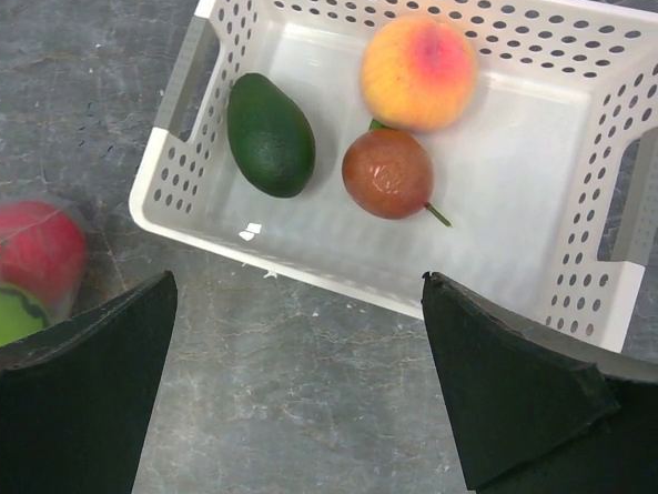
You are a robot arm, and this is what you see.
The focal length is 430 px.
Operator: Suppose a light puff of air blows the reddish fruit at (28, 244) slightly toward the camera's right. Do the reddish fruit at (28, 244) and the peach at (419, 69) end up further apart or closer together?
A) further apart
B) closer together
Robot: B) closer together
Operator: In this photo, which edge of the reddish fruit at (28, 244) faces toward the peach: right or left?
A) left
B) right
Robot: B) right
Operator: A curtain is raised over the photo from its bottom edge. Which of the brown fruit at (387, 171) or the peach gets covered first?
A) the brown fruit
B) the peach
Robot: A) the brown fruit
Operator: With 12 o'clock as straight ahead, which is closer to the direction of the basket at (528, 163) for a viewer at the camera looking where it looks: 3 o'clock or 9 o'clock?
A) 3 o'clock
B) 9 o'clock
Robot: A) 3 o'clock
